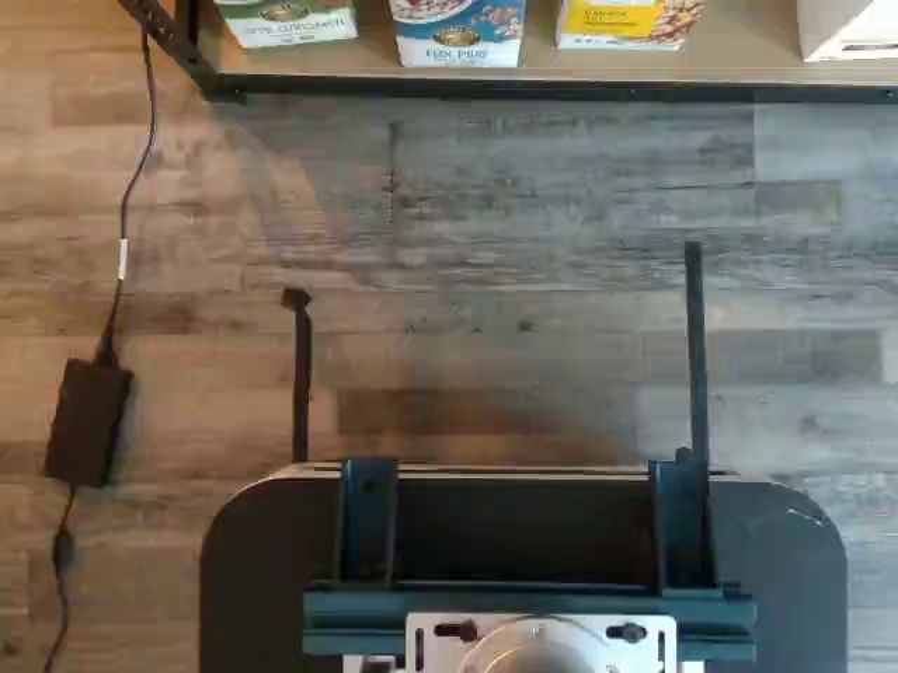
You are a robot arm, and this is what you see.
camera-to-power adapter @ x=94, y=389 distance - 98.8 centimetres
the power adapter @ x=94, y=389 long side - 14.5 centimetres
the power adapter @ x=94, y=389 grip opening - 7.5 centimetres
